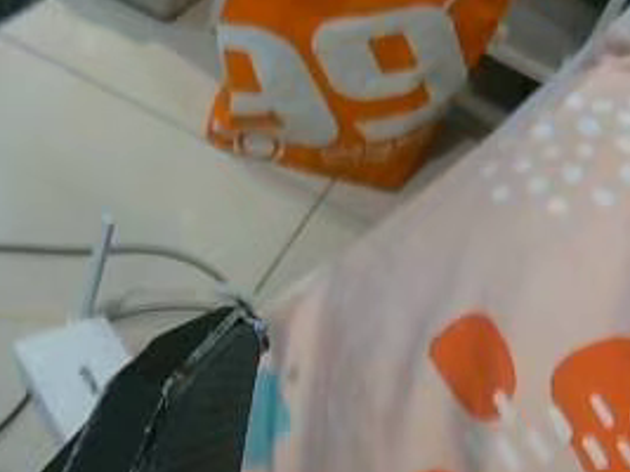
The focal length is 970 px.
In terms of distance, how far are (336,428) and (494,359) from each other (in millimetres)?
96

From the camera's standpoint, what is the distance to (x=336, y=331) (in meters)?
0.554

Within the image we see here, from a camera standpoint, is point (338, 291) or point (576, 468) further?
point (338, 291)

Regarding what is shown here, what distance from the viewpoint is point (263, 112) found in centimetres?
121.7

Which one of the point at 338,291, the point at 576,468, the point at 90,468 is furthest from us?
the point at 338,291

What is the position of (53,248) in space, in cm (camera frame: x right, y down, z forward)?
(-28.0, 1.4, 110.8)

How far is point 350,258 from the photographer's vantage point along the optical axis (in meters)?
0.599

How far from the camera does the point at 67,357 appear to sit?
39.25 inches

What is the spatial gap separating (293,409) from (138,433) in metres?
0.470

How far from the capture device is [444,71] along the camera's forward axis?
1216 millimetres

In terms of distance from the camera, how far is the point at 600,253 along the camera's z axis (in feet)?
1.638

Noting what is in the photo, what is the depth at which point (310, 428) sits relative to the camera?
53.5 centimetres

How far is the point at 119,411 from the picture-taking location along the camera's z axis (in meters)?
0.092

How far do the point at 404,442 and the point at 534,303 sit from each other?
9.9 cm

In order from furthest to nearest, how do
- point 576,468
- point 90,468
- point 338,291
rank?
point 338,291 → point 576,468 → point 90,468

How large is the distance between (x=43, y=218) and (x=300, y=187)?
0.317 m

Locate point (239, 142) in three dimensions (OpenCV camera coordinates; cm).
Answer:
(-9.3, -12.0, 126.4)

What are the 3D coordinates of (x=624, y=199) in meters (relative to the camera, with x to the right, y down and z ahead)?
(0.172, -0.021, 0.516)

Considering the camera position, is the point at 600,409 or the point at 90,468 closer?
the point at 90,468

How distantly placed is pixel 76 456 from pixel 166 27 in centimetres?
136.6

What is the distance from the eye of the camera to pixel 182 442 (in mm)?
91

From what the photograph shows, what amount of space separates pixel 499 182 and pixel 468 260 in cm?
6.3
